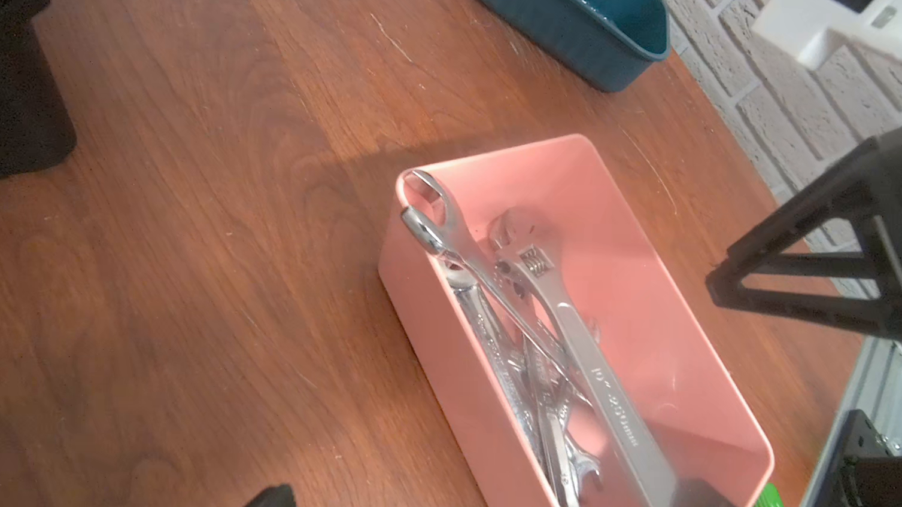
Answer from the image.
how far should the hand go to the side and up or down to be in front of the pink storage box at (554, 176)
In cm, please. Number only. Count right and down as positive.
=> [4.7, -0.6]
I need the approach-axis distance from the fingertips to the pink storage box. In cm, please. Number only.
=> 23.0
